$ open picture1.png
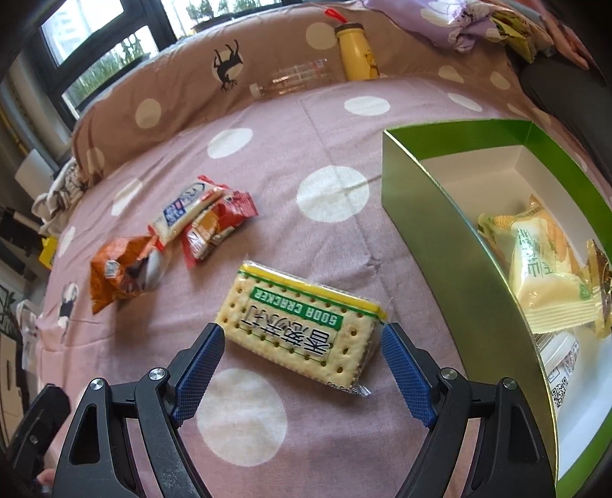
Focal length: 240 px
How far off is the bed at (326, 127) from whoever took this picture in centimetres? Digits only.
26.2
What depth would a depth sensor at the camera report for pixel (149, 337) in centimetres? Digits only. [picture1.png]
17.1
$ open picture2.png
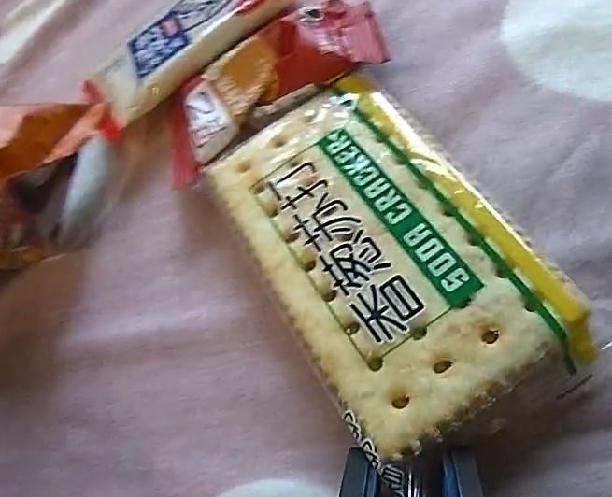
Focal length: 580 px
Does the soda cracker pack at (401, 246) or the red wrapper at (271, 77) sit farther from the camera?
red wrapper
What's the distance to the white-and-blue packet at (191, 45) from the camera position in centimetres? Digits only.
20.0
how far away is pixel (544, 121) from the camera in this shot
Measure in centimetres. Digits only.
14.9
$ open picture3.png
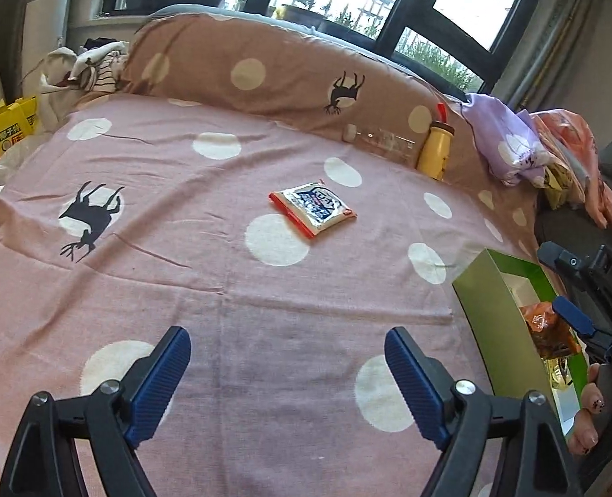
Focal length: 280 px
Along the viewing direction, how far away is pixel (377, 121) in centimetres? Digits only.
55.7
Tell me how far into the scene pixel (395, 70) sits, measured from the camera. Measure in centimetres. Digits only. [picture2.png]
18.0
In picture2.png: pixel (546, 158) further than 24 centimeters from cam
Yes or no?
No.
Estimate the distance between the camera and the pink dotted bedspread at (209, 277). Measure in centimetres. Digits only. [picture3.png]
22.2
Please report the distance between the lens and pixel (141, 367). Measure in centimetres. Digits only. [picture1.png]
15.7
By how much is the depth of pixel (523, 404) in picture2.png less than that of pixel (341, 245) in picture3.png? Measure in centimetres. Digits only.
19.9
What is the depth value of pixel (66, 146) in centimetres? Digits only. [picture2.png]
19.4
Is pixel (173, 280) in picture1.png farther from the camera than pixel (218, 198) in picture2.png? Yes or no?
Yes.
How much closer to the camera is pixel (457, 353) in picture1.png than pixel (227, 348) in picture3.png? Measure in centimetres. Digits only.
6.7
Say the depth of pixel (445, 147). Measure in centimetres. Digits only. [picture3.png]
56.8
